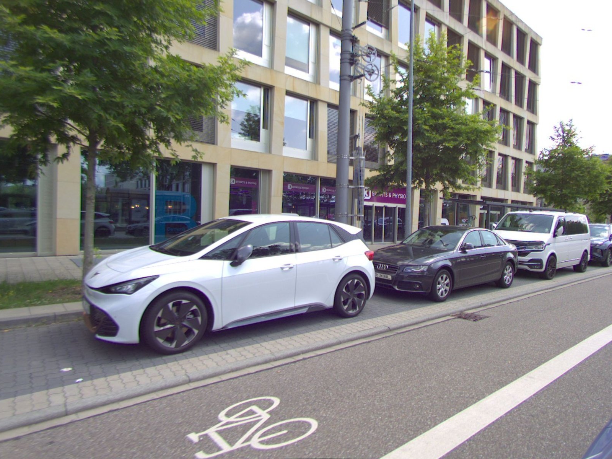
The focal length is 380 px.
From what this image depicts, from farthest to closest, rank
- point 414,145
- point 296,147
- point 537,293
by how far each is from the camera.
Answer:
1. point 296,147
2. point 414,145
3. point 537,293

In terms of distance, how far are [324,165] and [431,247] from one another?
12.1 metres

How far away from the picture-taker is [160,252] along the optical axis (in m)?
4.76

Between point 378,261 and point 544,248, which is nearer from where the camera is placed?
point 378,261

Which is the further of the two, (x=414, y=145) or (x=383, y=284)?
(x=414, y=145)

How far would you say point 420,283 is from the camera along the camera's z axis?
710cm

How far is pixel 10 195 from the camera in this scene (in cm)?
1215

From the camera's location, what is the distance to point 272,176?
1751 cm

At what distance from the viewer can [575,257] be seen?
458 inches

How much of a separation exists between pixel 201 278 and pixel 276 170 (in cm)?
1348

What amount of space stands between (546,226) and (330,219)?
8004 mm

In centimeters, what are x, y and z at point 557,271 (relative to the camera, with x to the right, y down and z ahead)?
(805, 130, 1179)

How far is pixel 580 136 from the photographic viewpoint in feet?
75.6

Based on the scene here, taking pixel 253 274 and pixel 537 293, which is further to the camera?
pixel 537 293

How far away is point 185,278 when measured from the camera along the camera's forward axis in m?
4.33

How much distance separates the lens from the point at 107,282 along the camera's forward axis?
13.8 ft

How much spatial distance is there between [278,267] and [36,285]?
6064 mm

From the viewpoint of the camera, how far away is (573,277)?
10.6 m

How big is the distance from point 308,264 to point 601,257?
14.1m

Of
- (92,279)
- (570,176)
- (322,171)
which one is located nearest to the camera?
(92,279)

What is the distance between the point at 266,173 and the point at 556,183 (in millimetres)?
18388

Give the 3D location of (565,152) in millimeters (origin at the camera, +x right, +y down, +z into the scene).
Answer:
(16360, -4646, 23170)

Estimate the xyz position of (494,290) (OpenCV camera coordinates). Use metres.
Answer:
(4.25, 1.33, 8.39)
